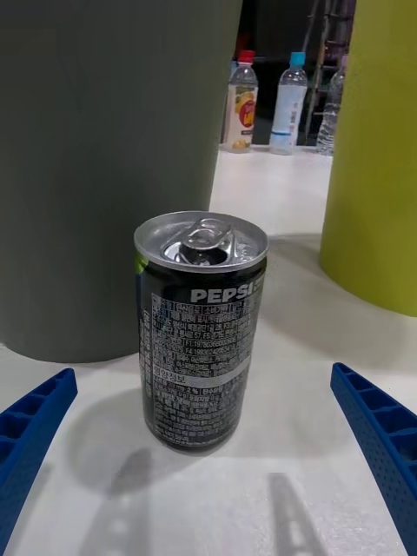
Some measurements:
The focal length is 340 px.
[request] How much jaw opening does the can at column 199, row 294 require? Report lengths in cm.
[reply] 4.7 cm.
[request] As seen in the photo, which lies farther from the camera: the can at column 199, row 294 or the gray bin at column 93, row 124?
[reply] The gray bin.
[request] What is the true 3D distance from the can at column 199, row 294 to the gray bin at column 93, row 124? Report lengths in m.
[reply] 0.084 m.
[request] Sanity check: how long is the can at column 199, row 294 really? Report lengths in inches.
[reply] 4.3 in.
